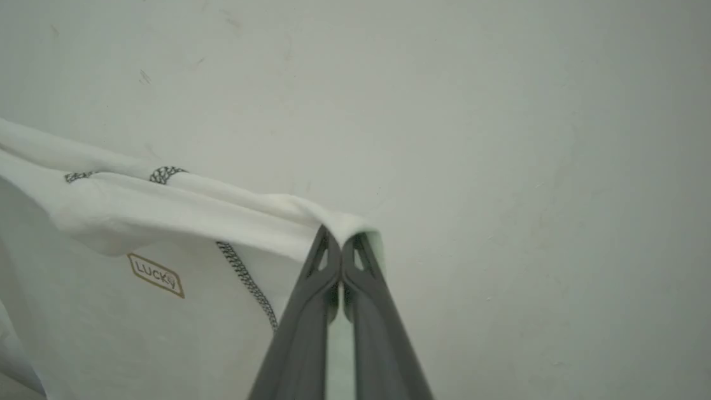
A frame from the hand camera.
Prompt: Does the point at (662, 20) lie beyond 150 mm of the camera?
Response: Yes

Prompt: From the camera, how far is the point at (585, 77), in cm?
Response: It's about 22.9 cm away.

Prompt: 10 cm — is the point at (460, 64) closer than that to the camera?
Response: No

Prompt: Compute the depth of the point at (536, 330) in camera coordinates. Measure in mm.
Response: 293 mm from the camera.

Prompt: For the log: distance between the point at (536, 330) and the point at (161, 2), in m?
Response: About 0.456 m, straight-line.

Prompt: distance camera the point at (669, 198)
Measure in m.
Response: Roughly 0.241 m.

